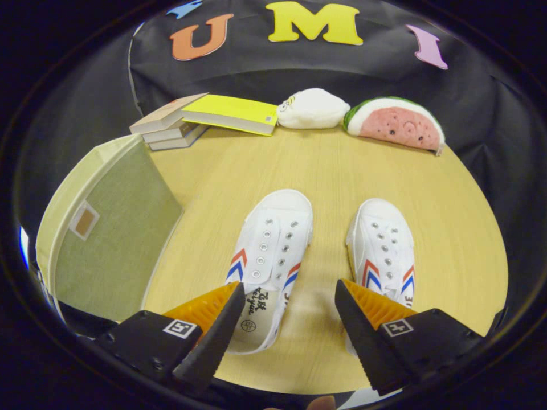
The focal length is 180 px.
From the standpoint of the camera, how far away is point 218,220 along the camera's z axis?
0.938ft

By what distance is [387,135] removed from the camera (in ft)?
1.231

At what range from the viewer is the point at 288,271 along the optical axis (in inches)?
6.86

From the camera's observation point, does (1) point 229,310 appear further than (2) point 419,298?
No

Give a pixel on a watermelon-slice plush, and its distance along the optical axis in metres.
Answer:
[397,122], 0.338 metres

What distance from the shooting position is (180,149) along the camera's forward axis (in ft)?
1.504

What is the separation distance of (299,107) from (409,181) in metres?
0.327

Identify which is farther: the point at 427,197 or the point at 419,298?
the point at 427,197

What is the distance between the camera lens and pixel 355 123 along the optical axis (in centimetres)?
39.3

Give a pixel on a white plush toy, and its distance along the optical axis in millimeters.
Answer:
[312, 108], 391 millimeters

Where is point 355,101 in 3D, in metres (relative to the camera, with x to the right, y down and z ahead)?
(0.318, -0.485, 0.572)

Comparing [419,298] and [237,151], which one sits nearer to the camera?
[419,298]

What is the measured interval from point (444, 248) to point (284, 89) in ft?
2.534

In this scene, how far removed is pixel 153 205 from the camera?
224 mm

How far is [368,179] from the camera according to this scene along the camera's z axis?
1.009 feet

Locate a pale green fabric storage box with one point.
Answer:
(109,233)

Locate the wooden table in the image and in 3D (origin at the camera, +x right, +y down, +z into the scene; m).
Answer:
(319, 165), at (0.092, -0.092, 0.352)

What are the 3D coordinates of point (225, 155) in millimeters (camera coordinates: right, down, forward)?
(-114, -133, 412)

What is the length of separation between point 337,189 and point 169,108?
58.0 centimetres

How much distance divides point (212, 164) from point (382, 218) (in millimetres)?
358

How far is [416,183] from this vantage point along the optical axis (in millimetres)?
281

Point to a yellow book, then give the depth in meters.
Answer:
(231, 113), 0.425 meters
